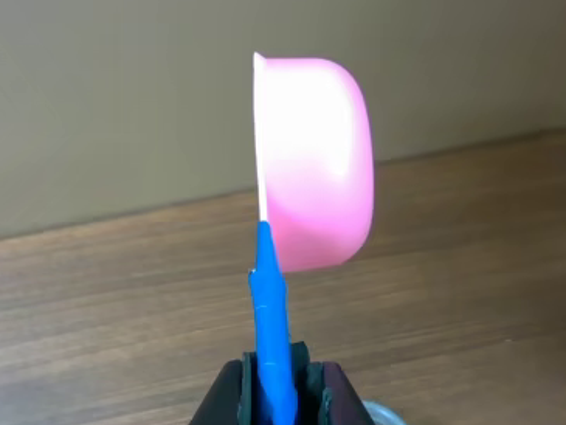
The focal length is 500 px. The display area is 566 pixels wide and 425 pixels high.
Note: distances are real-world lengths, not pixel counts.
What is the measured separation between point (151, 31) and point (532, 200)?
1.520 ft

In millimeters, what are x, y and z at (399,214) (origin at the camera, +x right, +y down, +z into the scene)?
(136, 2, 585)

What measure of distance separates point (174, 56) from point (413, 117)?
11.28 inches

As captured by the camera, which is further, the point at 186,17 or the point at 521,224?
the point at 521,224

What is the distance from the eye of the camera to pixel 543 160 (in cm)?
63.3

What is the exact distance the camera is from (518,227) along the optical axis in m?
0.570

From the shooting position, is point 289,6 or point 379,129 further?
point 379,129

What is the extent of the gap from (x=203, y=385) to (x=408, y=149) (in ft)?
1.214

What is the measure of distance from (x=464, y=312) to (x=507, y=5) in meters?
0.311

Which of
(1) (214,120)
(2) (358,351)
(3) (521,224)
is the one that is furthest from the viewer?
(3) (521,224)

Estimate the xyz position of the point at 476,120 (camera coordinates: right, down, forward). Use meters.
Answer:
(0.241, -0.115, 0.620)

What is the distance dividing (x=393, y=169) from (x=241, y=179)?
7.50 inches

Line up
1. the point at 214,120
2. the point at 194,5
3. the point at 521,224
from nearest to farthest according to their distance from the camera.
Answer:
1. the point at 194,5
2. the point at 214,120
3. the point at 521,224

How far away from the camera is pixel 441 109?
0.590 meters

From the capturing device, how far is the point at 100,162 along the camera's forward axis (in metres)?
0.530

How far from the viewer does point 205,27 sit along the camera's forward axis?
0.439m

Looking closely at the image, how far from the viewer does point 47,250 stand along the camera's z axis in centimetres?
56.6

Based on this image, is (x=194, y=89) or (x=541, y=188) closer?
(x=194, y=89)

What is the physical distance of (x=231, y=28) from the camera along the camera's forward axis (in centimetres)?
44.7

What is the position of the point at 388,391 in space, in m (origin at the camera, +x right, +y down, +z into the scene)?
(0.096, 0.163, 0.459)

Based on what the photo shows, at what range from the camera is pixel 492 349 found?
480 mm

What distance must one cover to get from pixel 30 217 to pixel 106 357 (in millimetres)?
195

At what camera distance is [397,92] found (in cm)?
55.1
